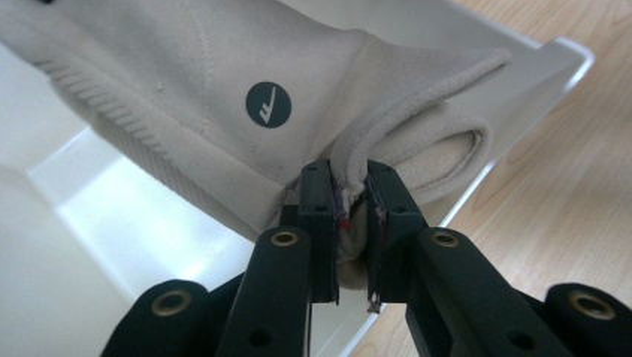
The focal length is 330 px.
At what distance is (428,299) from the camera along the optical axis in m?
0.070

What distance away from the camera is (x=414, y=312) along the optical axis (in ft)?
0.248

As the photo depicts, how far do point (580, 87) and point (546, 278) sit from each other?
17.1 cm

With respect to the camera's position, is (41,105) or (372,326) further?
(41,105)

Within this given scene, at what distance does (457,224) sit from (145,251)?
22.6 centimetres

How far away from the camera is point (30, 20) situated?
0.113 m

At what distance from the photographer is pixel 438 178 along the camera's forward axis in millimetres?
126

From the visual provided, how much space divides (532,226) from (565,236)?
2.1 centimetres

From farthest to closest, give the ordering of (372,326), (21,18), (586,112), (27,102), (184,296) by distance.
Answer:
1. (586,112)
2. (27,102)
3. (372,326)
4. (21,18)
5. (184,296)

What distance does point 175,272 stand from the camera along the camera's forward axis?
22.7cm

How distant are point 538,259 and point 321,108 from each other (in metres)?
0.189

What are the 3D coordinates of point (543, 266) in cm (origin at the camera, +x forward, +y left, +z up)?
(21.5, -15.2, -5.9)

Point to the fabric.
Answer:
[184, 88]

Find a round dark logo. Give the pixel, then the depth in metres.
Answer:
[269,103], 0.131 metres

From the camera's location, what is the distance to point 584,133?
0.254 m

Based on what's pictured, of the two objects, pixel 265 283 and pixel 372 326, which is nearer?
pixel 265 283

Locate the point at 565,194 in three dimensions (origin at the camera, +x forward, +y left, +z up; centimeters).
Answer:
(23.5, -18.2, -1.2)

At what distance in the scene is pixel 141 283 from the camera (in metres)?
0.226

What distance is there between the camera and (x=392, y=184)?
3.59 inches
